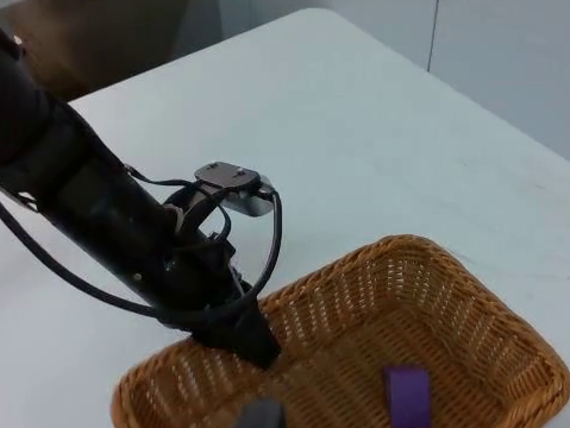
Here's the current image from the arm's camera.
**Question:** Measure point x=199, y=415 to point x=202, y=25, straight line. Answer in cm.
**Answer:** About 100.4 cm.

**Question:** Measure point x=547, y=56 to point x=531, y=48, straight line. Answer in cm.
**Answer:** About 2.3 cm.

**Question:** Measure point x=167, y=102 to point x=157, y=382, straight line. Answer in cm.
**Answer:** About 43.7 cm.

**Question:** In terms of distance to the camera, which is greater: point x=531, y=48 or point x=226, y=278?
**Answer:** Point x=531, y=48.

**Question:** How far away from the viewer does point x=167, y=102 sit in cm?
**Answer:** About 88.6 cm.

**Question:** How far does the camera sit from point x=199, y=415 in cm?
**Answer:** About 56.4 cm.

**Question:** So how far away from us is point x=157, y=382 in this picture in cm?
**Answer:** About 53.6 cm.

